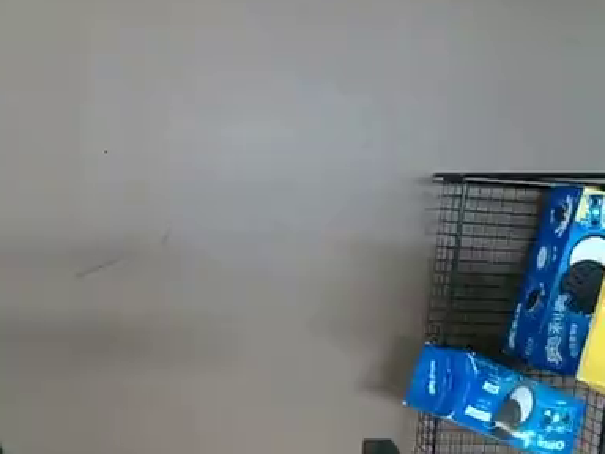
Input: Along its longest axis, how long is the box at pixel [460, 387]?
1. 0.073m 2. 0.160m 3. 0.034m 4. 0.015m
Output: 2
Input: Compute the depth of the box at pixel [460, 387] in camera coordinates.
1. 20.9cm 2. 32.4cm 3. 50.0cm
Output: 3
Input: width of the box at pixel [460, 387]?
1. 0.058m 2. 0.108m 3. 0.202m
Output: 1
